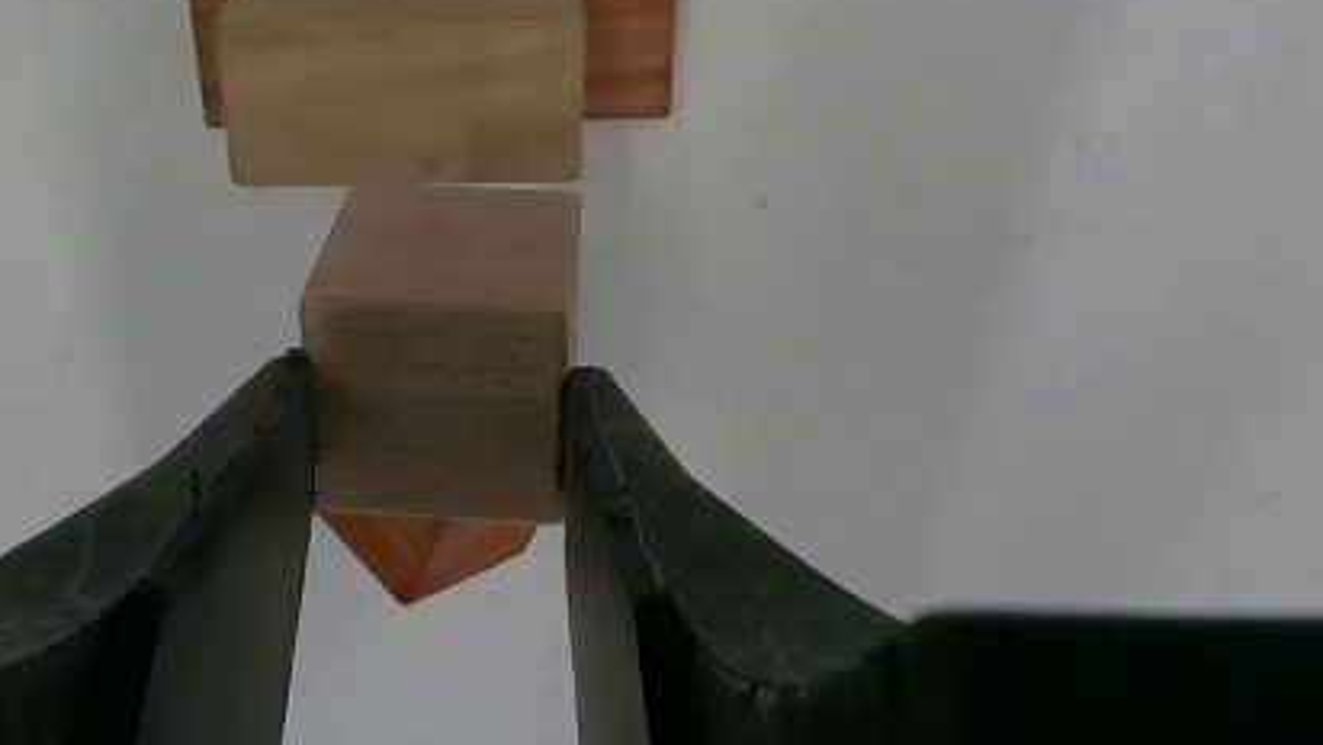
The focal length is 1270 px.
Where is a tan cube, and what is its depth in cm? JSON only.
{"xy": [441, 290], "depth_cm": 13.8}
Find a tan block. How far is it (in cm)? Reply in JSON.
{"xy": [364, 72], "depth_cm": 20.4}
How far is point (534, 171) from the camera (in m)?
0.213
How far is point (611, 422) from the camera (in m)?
0.120
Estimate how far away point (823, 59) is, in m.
0.251
